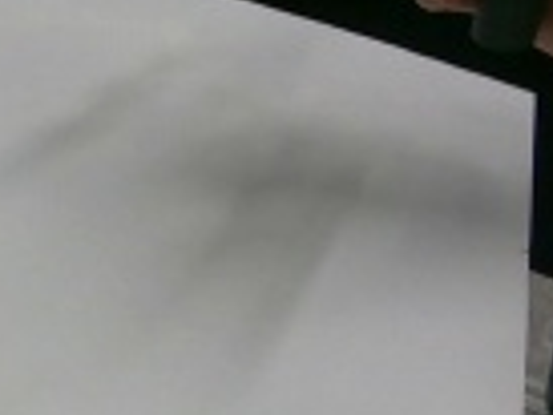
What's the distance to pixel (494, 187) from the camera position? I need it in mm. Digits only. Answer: 454
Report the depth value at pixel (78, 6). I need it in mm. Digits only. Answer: 520
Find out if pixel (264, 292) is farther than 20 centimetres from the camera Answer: Yes
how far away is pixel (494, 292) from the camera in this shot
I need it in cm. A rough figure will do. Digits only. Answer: 37
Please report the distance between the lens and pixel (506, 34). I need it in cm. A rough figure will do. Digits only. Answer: 37
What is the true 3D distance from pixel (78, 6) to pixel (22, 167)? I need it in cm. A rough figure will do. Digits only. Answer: 21
